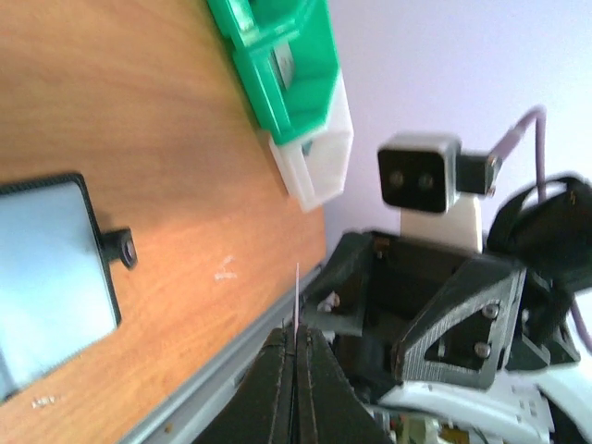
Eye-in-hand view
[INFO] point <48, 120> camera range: 204 millimeters
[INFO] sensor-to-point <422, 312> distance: 162 millimeters
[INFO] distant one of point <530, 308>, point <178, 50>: point <178, 50>
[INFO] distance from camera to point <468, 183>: 198 millimeters
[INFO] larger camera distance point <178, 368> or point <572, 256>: point <178, 368>
